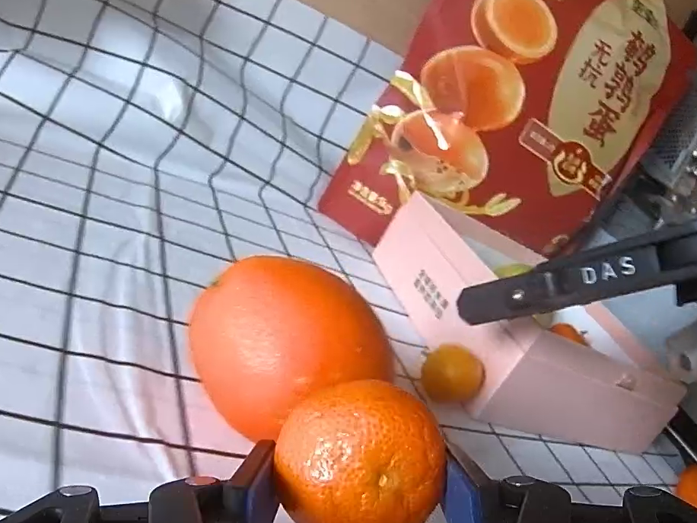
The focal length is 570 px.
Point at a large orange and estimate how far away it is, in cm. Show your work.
Position in the image: (275, 328)
Edge pixels: (199, 378), (360, 295)
Size in pixels = √((360 - 199)² + (378 - 295)²) = 181 px
True size ≈ 6.3 cm
Depth = focal length × true size / size in pixels = 570 × 6.3 / 181 = 19.8 cm
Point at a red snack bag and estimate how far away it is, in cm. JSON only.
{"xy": [542, 71], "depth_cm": 44.4}
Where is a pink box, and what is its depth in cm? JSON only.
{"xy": [609, 393], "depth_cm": 34.8}
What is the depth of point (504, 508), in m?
0.104
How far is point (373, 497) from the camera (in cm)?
11.9
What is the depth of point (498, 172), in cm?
47.6
